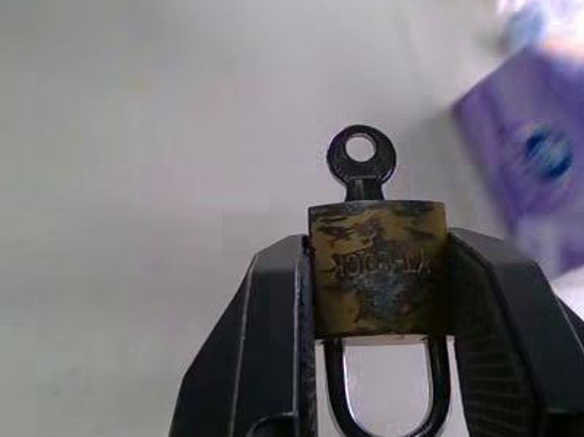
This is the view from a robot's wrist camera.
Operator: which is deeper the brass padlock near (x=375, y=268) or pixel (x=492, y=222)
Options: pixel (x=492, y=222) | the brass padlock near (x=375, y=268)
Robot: pixel (x=492, y=222)
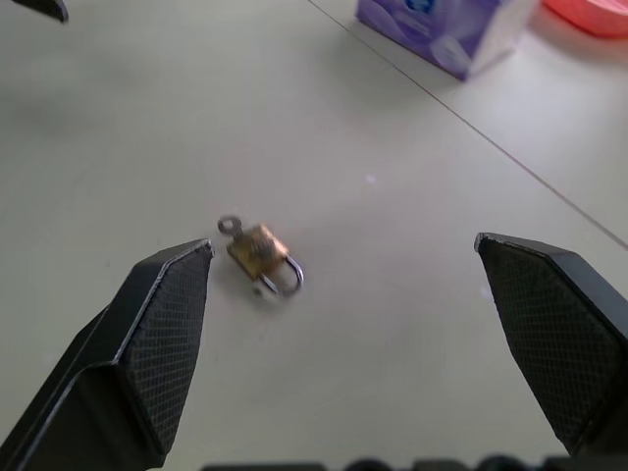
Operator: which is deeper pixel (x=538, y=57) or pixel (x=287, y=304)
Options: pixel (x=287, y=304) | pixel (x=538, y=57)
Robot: pixel (x=538, y=57)
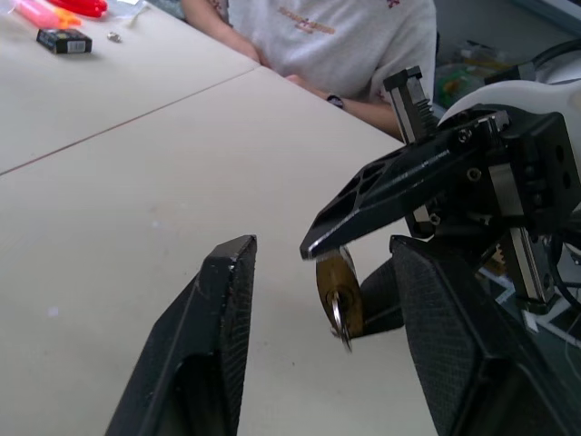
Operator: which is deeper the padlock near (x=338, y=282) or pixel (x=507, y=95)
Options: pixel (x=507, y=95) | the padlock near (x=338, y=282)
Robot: pixel (x=507, y=95)
